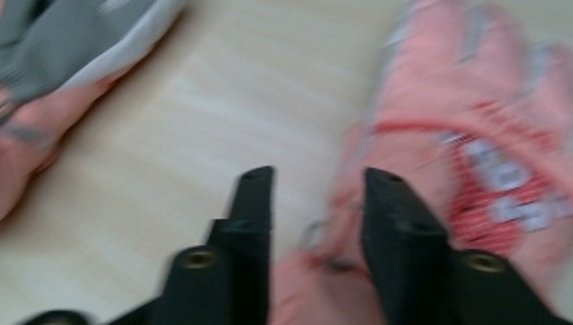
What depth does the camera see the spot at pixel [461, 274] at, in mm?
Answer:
Somewhere near 66mm.
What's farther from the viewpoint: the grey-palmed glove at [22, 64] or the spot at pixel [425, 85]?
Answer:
The farther one is the grey-palmed glove at [22, 64].
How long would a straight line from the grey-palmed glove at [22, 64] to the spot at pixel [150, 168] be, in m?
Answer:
Just about 0.080m.
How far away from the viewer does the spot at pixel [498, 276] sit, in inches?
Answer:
I'd estimate 2.5in.
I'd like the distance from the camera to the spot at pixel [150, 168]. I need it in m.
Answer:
Looks like 0.199m.
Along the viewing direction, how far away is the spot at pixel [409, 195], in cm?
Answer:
The camera is 8.7cm from the spot at pixel [409, 195].
